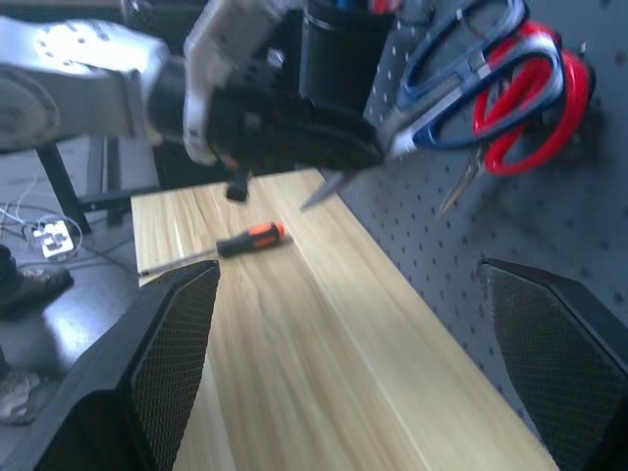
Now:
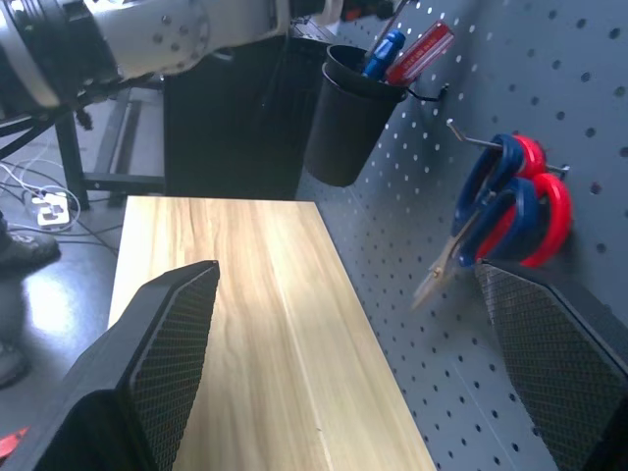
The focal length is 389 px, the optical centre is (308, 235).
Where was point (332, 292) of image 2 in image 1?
[355, 249]
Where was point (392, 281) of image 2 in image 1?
[415, 221]
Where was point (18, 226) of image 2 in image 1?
[25, 262]
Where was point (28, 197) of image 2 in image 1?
[29, 232]
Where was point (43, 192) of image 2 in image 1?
[42, 224]
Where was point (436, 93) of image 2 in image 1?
[424, 17]
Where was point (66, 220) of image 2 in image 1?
[70, 247]
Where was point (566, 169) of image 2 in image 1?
[584, 49]
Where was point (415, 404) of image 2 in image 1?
[463, 335]
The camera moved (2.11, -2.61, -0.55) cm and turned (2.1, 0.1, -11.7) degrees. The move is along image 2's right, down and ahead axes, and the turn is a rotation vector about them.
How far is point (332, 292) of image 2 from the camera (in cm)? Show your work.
Match in image 1: (355, 249)
Lens distortion: small
Without the rotation = (355, 249) rotated by (-2.1, -0.1, 11.7) degrees = (349, 272)
Parallax in y = 272 - 292 = -20 px
Pixels from centre = 272 - 235 = 37 px
Depth = (focal length * move down - pixels from centre * move ahead) / parallax = (389 * (-2.61) - 37 * (-0.55)) / (-20) = (-1015.29 - (-20.35)) / (-20) = -994.94 / (-20) = 49.7 cm
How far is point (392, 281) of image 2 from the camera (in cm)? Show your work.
Match in image 1: (415, 221)
Lens distortion: small
Without the rotation = (415, 221) rotated by (-2.1, -0.1, 11.7) degrees = (413, 257)
Parallax in y = 257 - 281 = -24 px
Pixels from centre = 257 - 235 = 22 px
Depth = (focal length * move down - pixels from centre * move ahead) / parallax = (389 * (-2.61) - 22 * (-0.55)) / (-24) = (-1015.29 - (-12.1)) / (-24) = -1003.19 / (-24) = 41.8 cm
